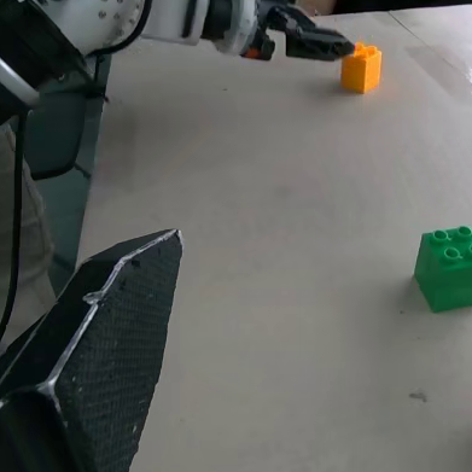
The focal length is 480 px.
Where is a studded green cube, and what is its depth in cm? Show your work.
Location: (453, 267)
Endpoints: (446, 231), (460, 307)
Size in the image = √((460 − 446)² + (307 − 231)²) = 77 px
True size ≈ 4.6 cm
Distance from the camera = focal length × true size ÷ size in the image = 480 × 4.6 ÷ 77 = 28.7 cm
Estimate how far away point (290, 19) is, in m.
0.433
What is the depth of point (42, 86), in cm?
33.1
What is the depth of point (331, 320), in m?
0.273
